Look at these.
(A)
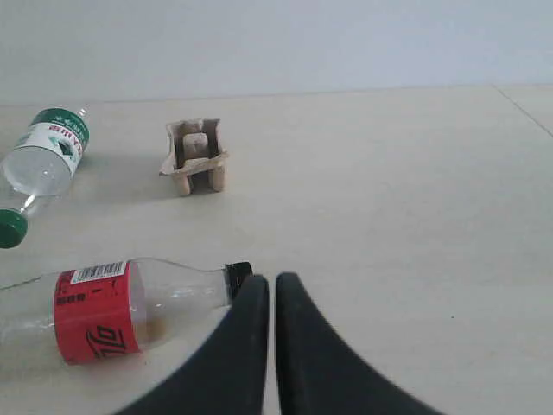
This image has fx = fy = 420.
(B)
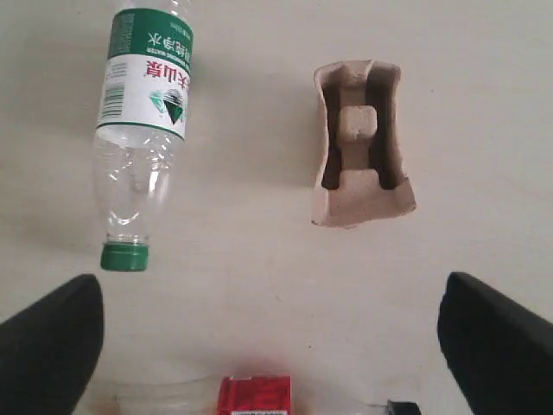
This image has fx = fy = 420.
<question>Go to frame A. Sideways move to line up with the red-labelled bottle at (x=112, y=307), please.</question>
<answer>4.0 inches to the left</answer>
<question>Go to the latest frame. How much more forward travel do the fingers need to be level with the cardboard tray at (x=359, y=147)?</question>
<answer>7.8 inches</answer>
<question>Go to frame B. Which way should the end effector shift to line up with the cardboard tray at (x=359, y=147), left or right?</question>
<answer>right</answer>
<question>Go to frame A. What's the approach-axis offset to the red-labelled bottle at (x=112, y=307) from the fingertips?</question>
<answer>5.0 inches</answer>
